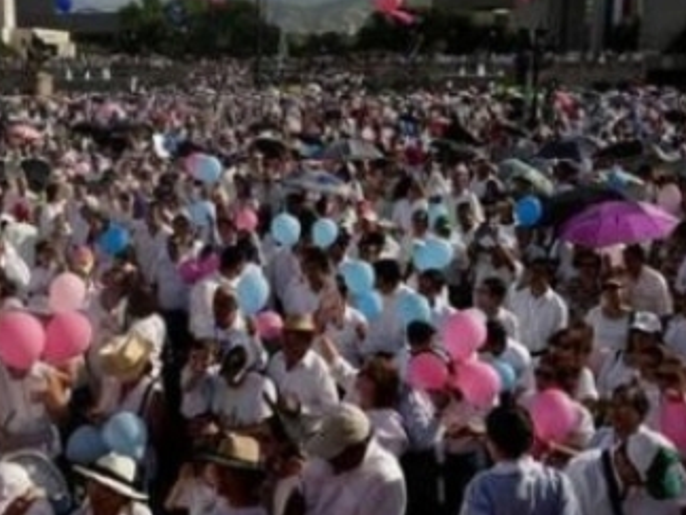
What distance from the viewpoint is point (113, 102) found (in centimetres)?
3440

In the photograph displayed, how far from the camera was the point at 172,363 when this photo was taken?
7.46 meters

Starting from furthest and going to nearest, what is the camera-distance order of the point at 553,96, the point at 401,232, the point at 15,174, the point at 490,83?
the point at 490,83, the point at 553,96, the point at 15,174, the point at 401,232

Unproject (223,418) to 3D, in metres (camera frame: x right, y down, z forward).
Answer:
(-0.64, 0.86, 5.20)

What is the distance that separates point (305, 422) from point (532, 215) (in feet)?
19.2

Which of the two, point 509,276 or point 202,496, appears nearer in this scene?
point 202,496

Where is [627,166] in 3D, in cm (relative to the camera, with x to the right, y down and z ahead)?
(385, -126, 1458)

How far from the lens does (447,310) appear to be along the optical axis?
6585 millimetres

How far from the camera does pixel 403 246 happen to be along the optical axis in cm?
932

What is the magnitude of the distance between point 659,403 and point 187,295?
4558mm

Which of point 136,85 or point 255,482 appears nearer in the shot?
point 255,482

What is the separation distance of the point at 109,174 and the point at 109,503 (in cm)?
1123

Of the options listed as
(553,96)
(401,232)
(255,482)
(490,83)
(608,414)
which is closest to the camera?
(255,482)

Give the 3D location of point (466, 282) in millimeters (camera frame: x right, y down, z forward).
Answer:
(973, 207, 8319)

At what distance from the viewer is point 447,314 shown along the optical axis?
6.17 m

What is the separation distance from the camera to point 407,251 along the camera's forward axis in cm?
907

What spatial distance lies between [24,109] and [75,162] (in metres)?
21.5

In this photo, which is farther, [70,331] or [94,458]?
[70,331]

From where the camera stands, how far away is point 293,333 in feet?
17.9

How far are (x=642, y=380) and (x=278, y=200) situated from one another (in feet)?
25.9

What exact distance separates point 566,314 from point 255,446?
160 inches

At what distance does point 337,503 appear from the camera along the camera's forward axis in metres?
3.63

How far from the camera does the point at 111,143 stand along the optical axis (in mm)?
21023
